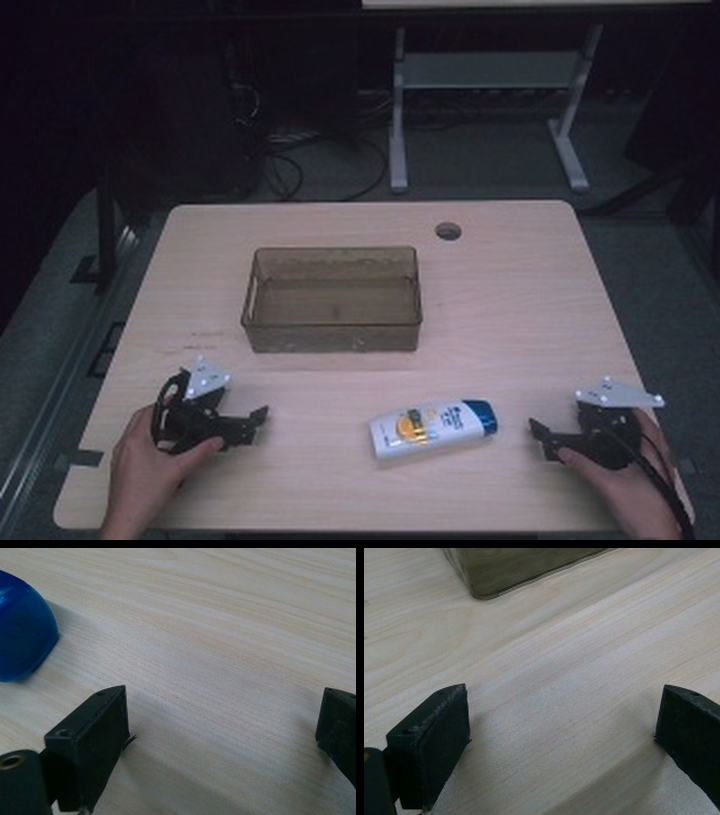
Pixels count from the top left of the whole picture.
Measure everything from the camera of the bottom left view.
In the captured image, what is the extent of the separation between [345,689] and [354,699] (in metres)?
0.043

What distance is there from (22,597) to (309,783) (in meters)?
0.140

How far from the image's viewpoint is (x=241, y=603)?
137mm

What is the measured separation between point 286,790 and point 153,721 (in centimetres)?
6.0

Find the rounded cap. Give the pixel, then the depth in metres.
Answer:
[2, 626], 0.103 metres

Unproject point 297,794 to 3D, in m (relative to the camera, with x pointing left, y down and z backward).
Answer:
(-0.045, 0.043, -0.087)

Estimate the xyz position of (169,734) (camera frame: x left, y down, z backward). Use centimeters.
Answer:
(0.3, 2.2, -10.3)

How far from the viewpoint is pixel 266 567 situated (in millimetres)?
152

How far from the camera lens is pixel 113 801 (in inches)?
3.64

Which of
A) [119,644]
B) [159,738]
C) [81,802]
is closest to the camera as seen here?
[81,802]

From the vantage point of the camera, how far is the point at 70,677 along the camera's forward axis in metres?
0.121

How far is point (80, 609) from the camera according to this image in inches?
5.62

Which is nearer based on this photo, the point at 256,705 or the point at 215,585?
the point at 256,705

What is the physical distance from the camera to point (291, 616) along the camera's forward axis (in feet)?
0.426

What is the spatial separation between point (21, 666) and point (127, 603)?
63mm

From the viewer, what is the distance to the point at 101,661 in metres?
0.124

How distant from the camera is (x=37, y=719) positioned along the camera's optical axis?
11.1 centimetres

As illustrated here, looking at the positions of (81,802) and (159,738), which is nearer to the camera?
(81,802)
